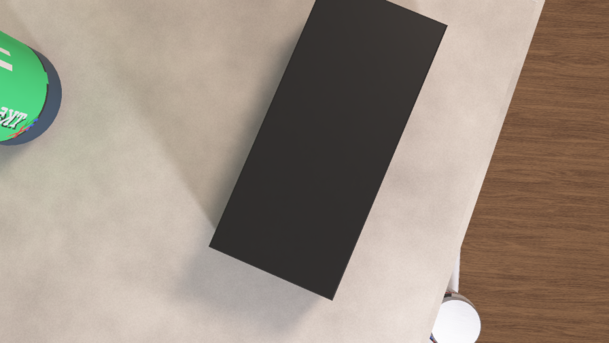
**Check whether the distance from the camera to the box at (327, 141) is below 10 cm. True or false?**
false

**The box at (327, 141) from the spot at pixel (483, 335), distance, in centimetres? Just the number.**
131.2

**Measure the spot at pixel (431, 225) to the spot at pixel (441, 338), straight line. I need it in centimetres. Just the number.**
40.6

**Calculate the distance from the spot at pixel (482, 334) to the spot at pixel (604, 318). I need it in centimetres. Just the number.**
33.5

**How far away does the spot at pixel (431, 225) sit from the point where this was shot, in centimetres? Just the number.**
28.5

